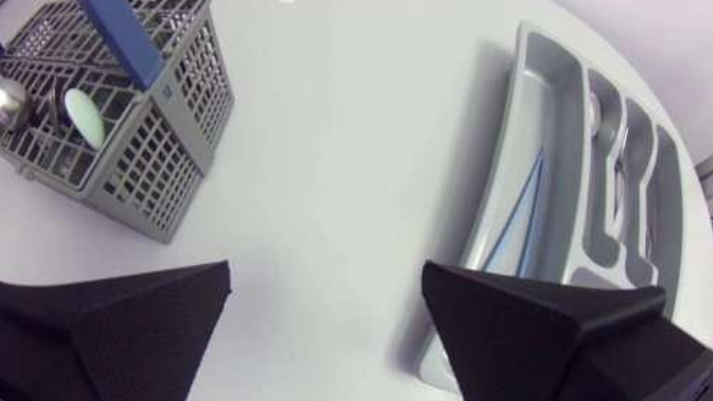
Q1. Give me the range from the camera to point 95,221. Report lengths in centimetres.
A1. 22 centimetres

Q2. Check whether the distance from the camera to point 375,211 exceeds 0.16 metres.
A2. Yes

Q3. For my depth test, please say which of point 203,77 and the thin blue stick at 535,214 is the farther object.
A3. The thin blue stick at 535,214

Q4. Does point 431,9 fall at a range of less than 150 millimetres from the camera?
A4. No

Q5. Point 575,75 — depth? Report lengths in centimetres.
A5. 29 centimetres

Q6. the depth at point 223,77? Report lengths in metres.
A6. 0.23 metres

